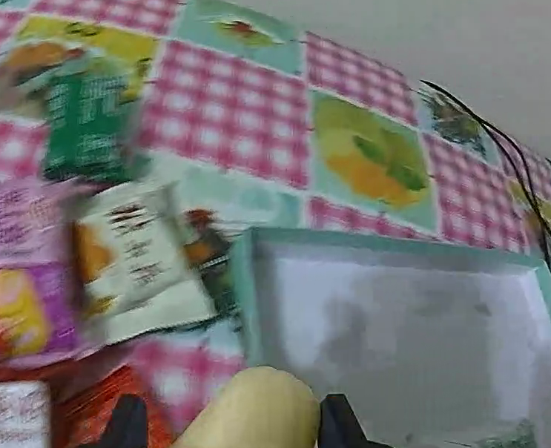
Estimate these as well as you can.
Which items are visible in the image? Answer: Colourful packets, a green-rimmed white container, a pale yellow object, a dark cable
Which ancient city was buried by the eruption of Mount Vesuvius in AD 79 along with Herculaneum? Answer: Pompeii
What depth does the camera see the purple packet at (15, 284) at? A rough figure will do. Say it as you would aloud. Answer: Seventeen centimetres.
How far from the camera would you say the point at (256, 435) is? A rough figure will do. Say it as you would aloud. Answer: Ten centimetres.
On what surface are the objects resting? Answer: A pink-and-white checked cloth with fruit pictures
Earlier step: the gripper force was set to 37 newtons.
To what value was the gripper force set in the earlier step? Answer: The gripper force was set to 37 newtons.
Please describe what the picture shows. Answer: A gripper holds a pale yellow object near a white container with a green rim, with several colourful packets lying to the left on a patterned cloth.
